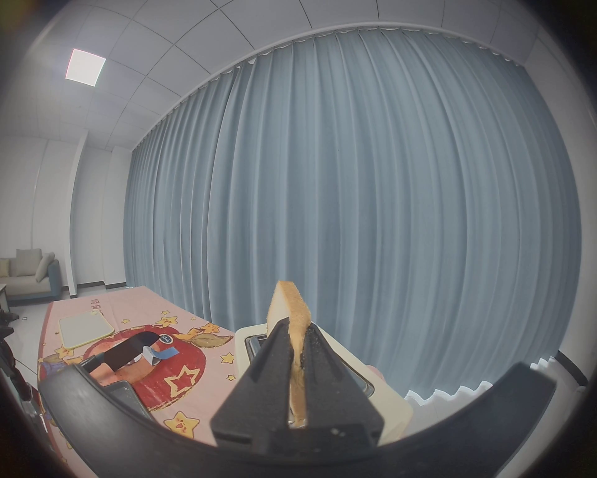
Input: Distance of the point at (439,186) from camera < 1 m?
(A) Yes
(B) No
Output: (A) Yes
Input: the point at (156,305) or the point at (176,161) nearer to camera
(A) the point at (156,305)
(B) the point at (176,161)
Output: (A) the point at (156,305)
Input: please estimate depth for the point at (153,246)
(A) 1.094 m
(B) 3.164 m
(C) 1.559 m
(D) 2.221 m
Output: (C) 1.559 m
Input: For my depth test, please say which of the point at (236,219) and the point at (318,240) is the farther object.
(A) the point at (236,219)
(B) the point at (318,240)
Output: (A) the point at (236,219)
